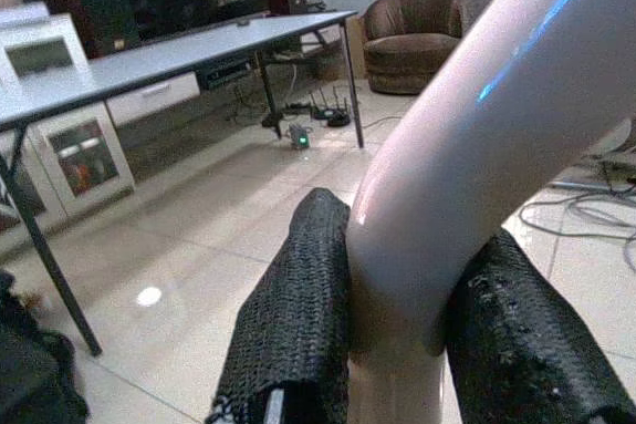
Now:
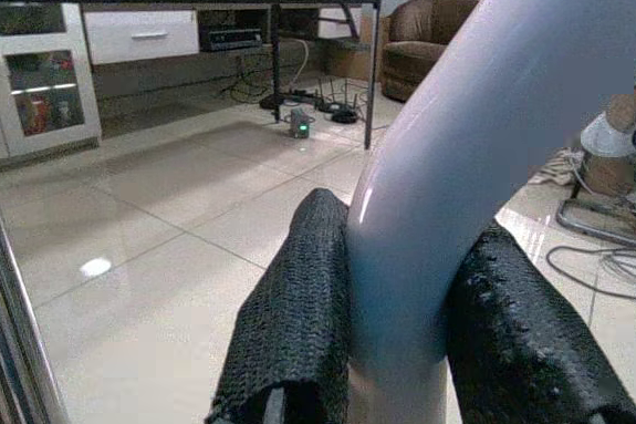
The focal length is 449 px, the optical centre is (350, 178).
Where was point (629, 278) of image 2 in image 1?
[588, 219]
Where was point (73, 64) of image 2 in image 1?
[100, 129]
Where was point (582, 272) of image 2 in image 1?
[549, 222]
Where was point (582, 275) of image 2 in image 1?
[549, 224]
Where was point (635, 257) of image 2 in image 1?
[595, 200]
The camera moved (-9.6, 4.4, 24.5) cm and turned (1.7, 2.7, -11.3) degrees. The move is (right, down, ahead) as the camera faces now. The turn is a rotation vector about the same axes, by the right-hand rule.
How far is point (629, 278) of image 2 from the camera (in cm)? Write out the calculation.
In image 1: (588, 219)
Lens distortion: small
Without the rotation = (588, 219) rotated by (-1.7, -2.7, 11.3) degrees = (549, 274)
Parallax in x = 549 - 629 = -80 px
Pixels from centre = 549 - 350 = 199 px
Depth = (focal length × move right - pixels from centre × move ahead) / parallax = (449 × (-9.6) - 199 × 24.5) / (-80) = (-4310.4 - 4875.5) / (-80) = -9185.9 / (-80) = 114.8 cm
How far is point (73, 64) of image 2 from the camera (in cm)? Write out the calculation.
In image 1: (100, 129)
Lens distortion: small
Without the rotation = (100, 129) rotated by (-1.7, -2.7, 11.3) degrees = (86, 90)
Parallax in y = 90 - 64 = 26 px
Pixels from centre = 90 - 178 = -88 px
Depth = (focal length × move down - pixels from centre × move ahead) / parallax = (449 × 4.4 - (-88) × 24.5) / 26 = (1975.6 - (-2156)) / 26 = 4131.6 / 26 = 158.9 cm
